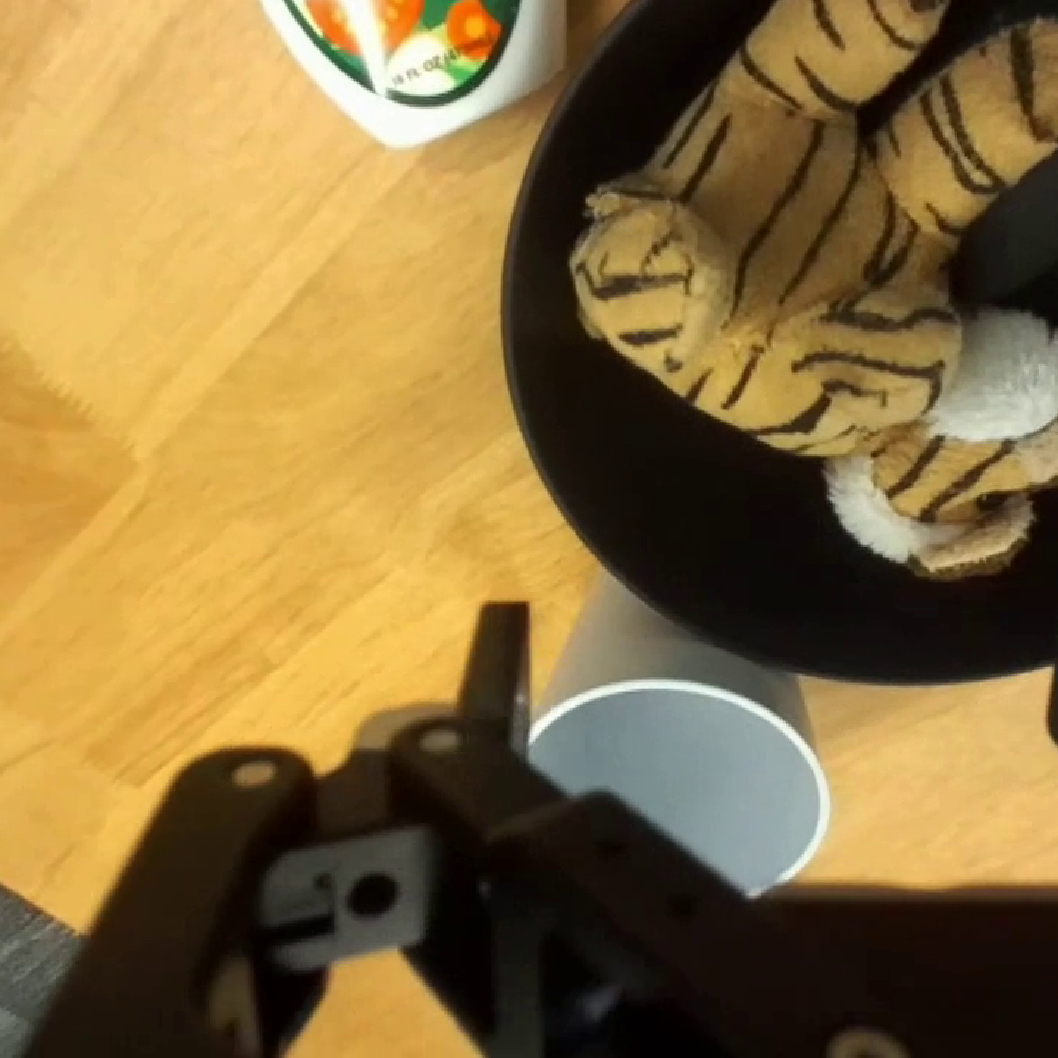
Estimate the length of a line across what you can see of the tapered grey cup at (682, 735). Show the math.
True size ~ 7.6 cm
Edge pixels: (555, 666), (829, 815)
Size in pixels = sqrt((829 - 555)**2 + (815 - 666)**2) = 312 px
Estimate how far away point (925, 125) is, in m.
0.219
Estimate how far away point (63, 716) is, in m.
0.400
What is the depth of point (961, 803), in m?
0.368
